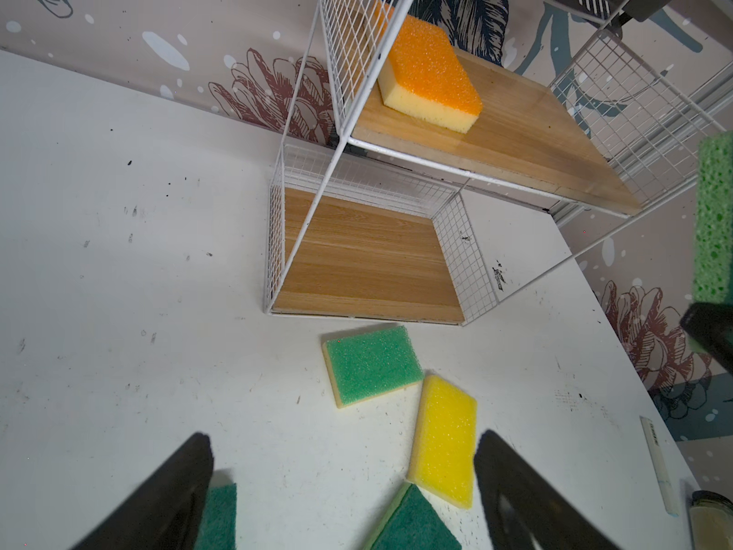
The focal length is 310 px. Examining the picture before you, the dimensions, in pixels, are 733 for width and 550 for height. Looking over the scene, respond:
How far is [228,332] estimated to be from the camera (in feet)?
1.090

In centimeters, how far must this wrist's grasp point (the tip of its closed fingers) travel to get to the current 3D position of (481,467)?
4.2

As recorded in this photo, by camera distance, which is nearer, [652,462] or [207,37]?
[207,37]

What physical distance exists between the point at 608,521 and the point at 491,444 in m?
0.518

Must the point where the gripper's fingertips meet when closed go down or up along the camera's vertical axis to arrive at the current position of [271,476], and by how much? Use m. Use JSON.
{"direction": "down", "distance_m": 0.128}

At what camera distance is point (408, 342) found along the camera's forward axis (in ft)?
1.348

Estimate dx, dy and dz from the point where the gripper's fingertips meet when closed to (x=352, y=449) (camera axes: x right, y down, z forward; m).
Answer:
(-0.008, 0.124, 0.238)

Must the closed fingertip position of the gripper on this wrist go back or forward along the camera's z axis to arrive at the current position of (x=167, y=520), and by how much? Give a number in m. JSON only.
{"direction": "back", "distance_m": 0.025}

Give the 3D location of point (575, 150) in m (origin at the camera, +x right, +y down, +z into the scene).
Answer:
(0.203, -0.114, 0.319)

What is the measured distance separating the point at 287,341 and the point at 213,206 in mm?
199

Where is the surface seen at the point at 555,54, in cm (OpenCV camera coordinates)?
(32.4, -35.8, 55.8)

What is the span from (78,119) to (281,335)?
378 millimetres

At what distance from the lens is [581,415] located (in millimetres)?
520

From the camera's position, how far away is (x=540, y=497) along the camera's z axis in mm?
72

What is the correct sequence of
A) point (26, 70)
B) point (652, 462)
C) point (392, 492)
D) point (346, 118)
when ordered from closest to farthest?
point (346, 118) → point (392, 492) → point (26, 70) → point (652, 462)

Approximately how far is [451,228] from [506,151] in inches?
14.47

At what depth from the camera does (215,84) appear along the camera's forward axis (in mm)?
485

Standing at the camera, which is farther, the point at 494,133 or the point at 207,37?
the point at 207,37

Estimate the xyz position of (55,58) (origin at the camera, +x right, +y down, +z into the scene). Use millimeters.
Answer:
(-460, -299, 413)

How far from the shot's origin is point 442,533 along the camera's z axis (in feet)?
1.033

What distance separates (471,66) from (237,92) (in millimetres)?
381

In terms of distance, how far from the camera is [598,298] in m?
0.783

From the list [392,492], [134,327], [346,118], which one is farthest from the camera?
[392,492]

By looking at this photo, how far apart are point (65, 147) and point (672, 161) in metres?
1.071

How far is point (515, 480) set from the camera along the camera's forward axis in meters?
0.078

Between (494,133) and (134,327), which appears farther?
(134,327)

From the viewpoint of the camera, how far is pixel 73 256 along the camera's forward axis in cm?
29.6
